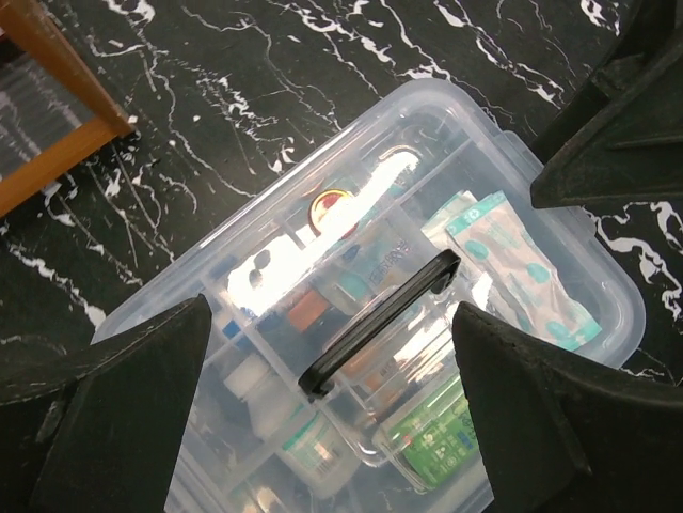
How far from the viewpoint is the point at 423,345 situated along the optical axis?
0.618 ft

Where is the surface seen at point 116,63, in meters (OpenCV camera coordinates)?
(-0.170, -0.154, 0.325)

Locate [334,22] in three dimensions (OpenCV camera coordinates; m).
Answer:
(0.001, -0.194, 0.341)

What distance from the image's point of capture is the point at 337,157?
0.198 metres

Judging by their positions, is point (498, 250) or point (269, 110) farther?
point (269, 110)

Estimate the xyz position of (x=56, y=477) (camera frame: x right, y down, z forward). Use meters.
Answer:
(-0.047, 0.037, 0.070)

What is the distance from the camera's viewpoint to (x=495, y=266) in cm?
20.1

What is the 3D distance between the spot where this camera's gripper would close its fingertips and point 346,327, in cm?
4.2

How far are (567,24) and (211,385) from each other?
1.358ft

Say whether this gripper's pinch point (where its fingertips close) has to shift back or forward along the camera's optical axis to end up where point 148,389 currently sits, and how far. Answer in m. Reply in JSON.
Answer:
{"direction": "back", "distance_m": 0.046}

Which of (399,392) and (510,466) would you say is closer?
(510,466)

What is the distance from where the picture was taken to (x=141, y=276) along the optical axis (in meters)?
0.308

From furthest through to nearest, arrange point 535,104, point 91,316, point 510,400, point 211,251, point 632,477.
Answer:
point 535,104 > point 91,316 > point 211,251 > point 510,400 > point 632,477

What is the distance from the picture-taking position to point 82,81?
0.237m

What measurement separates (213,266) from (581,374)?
0.475ft

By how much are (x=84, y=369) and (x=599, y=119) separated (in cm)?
19.6

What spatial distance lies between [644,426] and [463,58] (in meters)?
0.350

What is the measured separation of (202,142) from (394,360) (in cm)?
23.1

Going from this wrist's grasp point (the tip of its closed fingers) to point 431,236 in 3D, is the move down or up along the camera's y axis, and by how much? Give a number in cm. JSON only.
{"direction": "up", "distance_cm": 3.0}

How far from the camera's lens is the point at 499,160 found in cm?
20.3

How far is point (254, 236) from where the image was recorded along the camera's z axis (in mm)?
188

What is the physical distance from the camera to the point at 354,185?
19.8cm

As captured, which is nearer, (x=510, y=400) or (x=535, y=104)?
(x=510, y=400)

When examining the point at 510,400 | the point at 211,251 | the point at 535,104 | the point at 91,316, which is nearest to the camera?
the point at 510,400

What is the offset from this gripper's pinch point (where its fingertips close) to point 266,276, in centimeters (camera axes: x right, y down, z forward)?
(-2.8, -1.1, 3.9)

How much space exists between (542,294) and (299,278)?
0.117 metres

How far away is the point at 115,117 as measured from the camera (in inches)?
11.08
